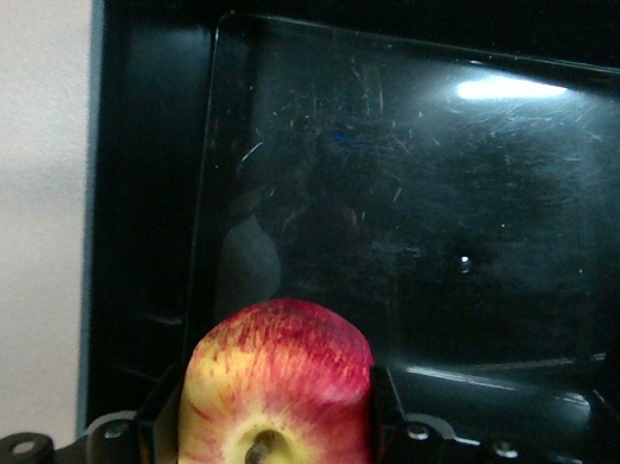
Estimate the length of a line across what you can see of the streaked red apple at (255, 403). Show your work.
Real span ~ 5.5 cm
Edges: (181, 402), (368, 406)
Apparent span = sqrt((368 - 181)**2 + (406 - 402)**2) = 187 px
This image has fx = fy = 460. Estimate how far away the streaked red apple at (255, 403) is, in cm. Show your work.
Depth = focal length * real span / apparent span = 460 * 5.5 / 187 = 13.5 cm
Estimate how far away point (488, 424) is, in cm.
27.1
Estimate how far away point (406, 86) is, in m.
0.23
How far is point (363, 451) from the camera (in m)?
0.13
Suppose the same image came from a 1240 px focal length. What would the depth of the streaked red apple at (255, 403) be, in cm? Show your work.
Depth = focal length * real span / apparent span = 1240 * 5.5 / 187 = 36.5 cm
